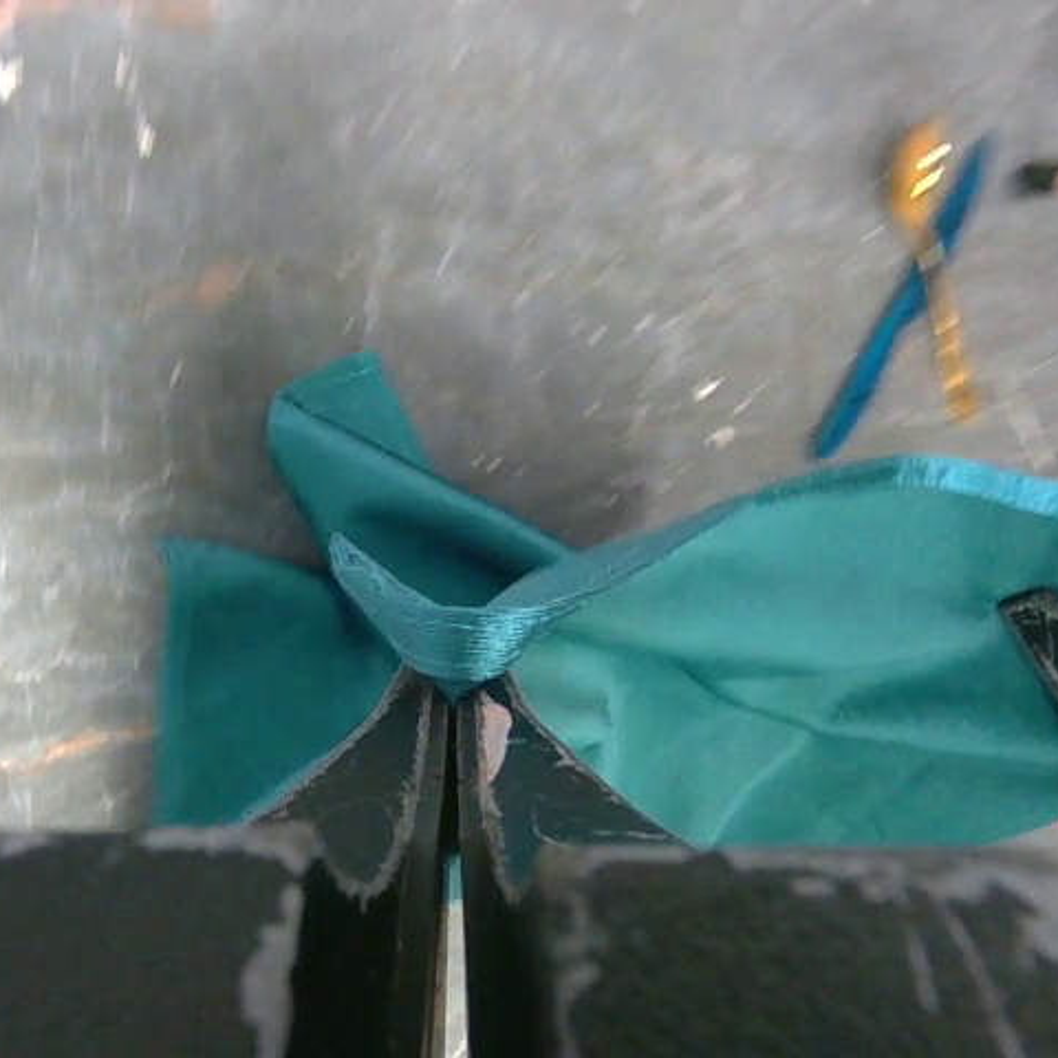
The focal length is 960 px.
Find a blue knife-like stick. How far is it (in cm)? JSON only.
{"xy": [909, 298], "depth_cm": 50.7}
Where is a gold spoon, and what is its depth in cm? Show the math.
Position in the image: (915, 175)
Edge pixels: (914, 129), (947, 406)
Size in the image = sqrt((947 - 914)^2 + (406 - 129)^2) = 279 px
Physical size ≈ 14.8 cm
Depth = focal length * physical size / size in the image = 960 * 14.8 / 279 = 50.9 cm
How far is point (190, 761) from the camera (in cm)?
36.2
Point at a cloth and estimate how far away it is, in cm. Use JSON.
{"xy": [765, 655], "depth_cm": 26.7}
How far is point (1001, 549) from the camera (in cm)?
25.0
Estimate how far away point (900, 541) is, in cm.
25.6
